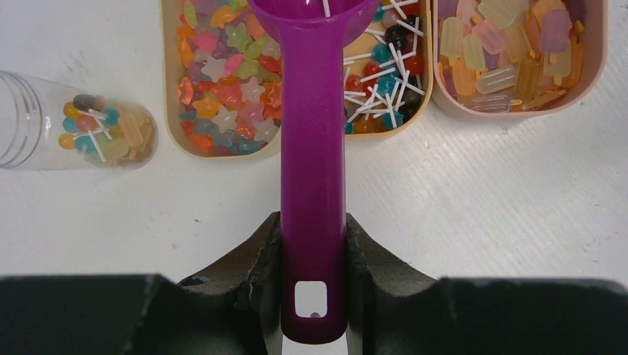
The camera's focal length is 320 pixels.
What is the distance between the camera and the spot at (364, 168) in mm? Approx. 268 millimetres.
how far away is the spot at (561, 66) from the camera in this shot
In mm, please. Approx. 214 millimetres.
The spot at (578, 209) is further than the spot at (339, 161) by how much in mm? Approx. 128 millimetres.
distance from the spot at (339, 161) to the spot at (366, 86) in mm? Approx. 154 millimetres.
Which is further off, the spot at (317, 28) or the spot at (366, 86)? The spot at (366, 86).
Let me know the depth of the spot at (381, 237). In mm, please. Approx. 268 millimetres.
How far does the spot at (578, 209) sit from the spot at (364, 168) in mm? Approx. 163 millimetres.
